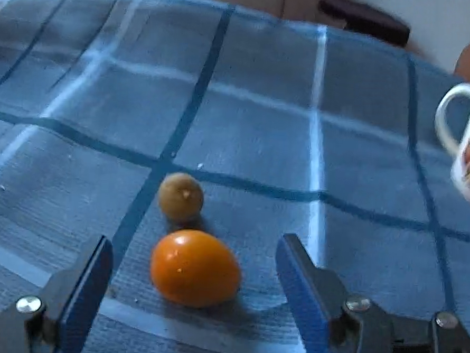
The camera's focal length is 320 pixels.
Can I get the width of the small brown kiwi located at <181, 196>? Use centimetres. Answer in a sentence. Side to side, the width of the small brown kiwi located at <181, 196> is about 2.6 cm.
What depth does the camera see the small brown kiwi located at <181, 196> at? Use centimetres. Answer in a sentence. Measured from the camera, the small brown kiwi located at <181, 196> is 17.1 cm away.
